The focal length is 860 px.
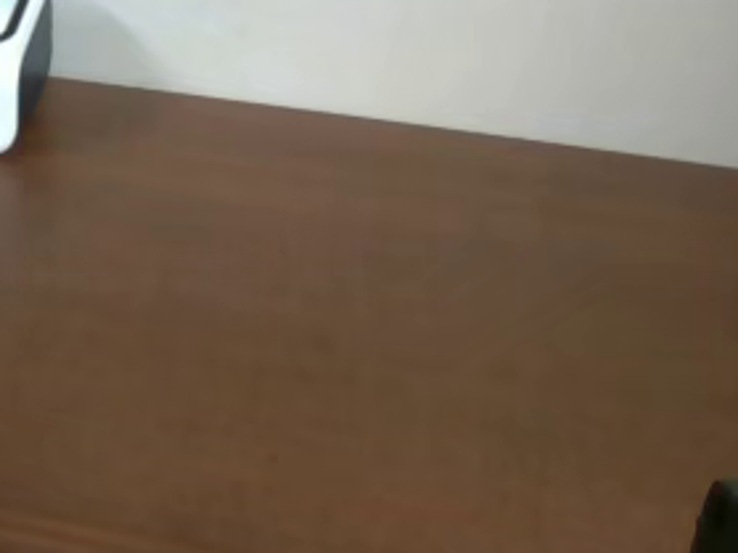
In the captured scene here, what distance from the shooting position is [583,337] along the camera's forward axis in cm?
44.2

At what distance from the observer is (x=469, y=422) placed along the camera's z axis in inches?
14.72

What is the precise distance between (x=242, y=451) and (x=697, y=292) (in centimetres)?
28.4

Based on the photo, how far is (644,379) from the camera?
0.421 m

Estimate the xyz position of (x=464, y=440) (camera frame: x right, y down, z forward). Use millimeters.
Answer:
(37, 66, 364)

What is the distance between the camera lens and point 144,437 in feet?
1.092

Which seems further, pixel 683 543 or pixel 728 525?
pixel 683 543

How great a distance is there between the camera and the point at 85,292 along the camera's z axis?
40.2cm

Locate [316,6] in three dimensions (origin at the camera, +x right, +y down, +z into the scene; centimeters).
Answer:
(-3.8, -18.9, 58.8)

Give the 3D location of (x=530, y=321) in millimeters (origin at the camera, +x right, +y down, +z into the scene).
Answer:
(79, 21, 446)

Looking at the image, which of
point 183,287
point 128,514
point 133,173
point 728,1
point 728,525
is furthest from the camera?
point 728,1

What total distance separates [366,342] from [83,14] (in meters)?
0.350

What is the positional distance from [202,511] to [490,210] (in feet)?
0.968

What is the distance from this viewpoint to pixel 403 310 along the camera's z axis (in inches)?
17.07

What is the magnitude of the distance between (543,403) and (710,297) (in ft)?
0.505

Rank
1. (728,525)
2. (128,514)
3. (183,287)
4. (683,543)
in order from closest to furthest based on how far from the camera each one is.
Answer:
1. (728,525)
2. (128,514)
3. (683,543)
4. (183,287)

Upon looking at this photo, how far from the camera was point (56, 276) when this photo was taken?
1.340 ft

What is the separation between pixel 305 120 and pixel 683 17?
0.267m

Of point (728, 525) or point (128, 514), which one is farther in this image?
point (128, 514)

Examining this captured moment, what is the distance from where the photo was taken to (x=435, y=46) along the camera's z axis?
60.5cm

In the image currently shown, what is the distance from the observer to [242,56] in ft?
1.994

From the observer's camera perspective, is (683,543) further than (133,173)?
No

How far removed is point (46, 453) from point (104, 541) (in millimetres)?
47
